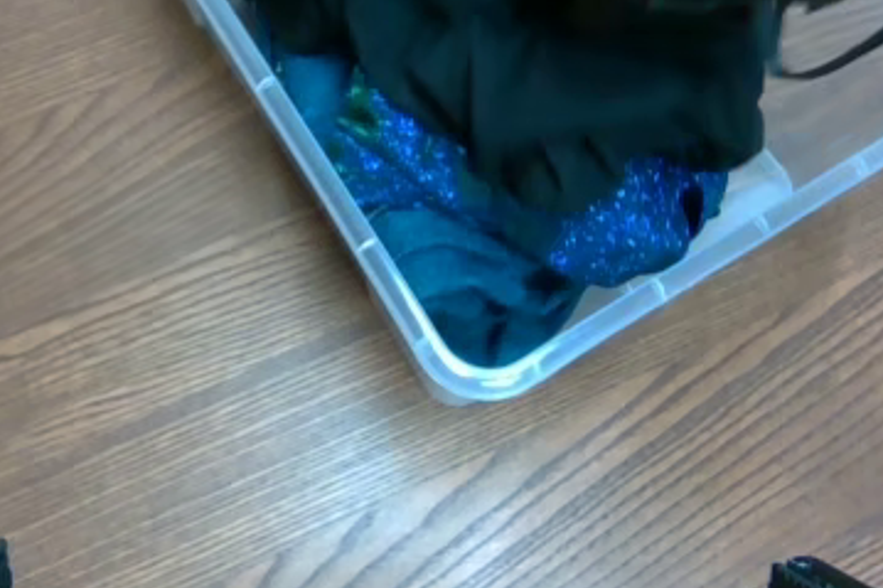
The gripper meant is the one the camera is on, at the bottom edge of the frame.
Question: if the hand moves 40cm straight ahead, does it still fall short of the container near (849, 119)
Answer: no

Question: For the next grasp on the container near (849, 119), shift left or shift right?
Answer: right

